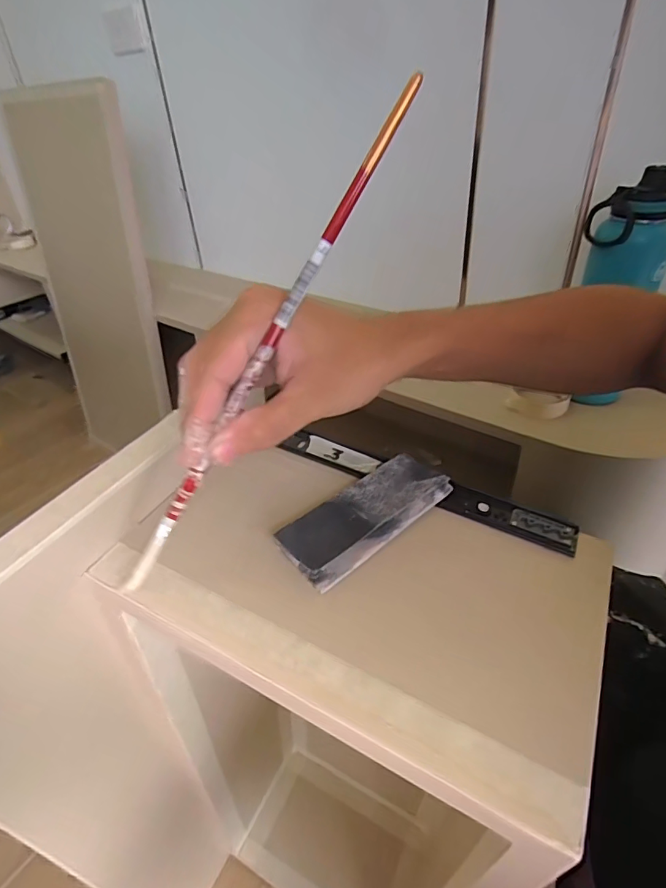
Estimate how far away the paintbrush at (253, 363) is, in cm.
24.2
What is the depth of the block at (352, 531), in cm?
30.6
